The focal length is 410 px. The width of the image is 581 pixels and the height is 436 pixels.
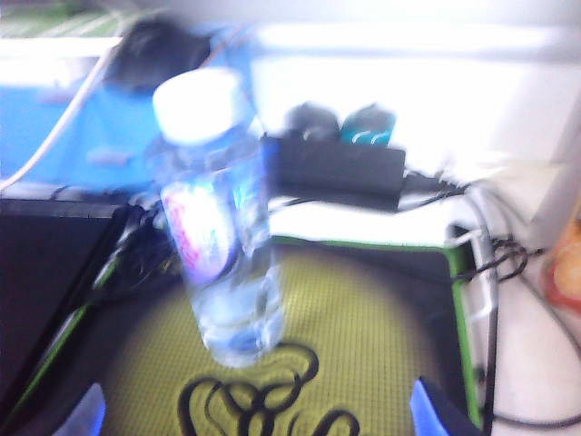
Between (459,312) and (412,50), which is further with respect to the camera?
(412,50)

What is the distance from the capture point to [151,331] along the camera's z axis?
0.301 m

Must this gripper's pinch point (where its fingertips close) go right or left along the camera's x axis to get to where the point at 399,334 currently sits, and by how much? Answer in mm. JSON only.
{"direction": "right", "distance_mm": 81}

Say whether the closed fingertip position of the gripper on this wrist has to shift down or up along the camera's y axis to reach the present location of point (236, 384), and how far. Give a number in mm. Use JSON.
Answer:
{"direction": "down", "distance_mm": 71}

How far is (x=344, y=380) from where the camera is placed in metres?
0.265

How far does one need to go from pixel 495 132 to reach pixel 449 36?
0.427ft

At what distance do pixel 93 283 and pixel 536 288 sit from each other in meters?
0.389

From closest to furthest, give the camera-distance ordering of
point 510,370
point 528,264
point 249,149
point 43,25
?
point 249,149 → point 510,370 → point 528,264 → point 43,25

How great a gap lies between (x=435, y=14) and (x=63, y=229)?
17.43 inches

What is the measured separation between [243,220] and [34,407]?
7.58 inches

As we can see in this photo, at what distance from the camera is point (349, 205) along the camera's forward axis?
37.9 centimetres

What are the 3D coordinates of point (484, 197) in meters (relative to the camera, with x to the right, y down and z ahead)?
(0.211, -0.021, 0.464)

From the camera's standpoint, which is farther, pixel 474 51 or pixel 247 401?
pixel 474 51

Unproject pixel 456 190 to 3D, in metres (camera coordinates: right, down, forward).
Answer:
(0.152, -0.025, 0.392)

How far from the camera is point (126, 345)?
0.294 metres

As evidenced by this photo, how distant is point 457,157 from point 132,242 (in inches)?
15.05

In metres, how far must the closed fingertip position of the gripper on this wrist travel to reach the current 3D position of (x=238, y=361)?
0.192

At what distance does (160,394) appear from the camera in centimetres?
26.6

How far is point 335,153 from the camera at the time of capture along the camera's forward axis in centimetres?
41.2

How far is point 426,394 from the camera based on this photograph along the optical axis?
89 mm

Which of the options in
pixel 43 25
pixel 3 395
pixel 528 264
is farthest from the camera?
pixel 43 25

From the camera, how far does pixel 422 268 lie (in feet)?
1.080

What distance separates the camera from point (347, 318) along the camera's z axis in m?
0.299

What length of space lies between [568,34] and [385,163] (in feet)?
0.869

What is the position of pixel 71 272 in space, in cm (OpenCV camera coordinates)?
(-17.3, 4.3, 32.0)

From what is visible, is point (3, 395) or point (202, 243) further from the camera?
point (3, 395)

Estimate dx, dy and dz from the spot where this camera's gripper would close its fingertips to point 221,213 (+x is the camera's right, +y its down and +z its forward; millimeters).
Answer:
(-26, -39, 102)
